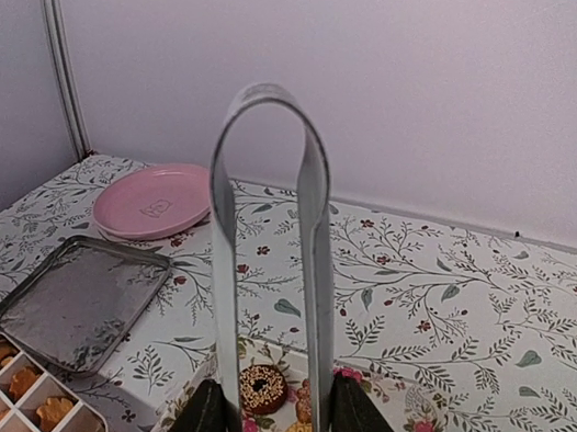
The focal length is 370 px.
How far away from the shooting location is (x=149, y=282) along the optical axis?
0.412 metres

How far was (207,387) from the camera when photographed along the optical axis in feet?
0.281

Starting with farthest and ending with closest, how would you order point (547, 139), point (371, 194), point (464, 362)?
point (371, 194), point (547, 139), point (464, 362)

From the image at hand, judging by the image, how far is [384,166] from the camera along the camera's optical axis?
1.692 ft

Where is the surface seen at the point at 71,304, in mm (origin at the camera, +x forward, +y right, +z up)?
(377, -251, -105)

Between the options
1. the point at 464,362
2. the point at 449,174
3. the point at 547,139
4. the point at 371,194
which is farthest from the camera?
the point at 371,194

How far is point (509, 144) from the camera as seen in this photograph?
1.382 ft

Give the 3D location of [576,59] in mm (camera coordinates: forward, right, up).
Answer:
(327, 347, 181)

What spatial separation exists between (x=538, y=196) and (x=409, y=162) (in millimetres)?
192

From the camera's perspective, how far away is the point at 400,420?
265mm

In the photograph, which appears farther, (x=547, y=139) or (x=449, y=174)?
(x=449, y=174)

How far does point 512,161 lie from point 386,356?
30.6 centimetres

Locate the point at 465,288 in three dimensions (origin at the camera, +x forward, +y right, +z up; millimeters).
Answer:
(388, 201, -84)

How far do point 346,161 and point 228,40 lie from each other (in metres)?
0.251

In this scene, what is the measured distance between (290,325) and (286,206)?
0.709 ft

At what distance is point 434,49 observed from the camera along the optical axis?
40.3 centimetres

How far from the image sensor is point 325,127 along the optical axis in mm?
521

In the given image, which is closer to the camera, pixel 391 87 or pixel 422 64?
pixel 422 64

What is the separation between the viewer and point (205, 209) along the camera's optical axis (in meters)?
0.495

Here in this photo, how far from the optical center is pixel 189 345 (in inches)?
13.41

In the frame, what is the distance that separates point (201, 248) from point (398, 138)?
299 mm

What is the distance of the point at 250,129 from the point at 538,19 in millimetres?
439

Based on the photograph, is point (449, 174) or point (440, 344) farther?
point (449, 174)
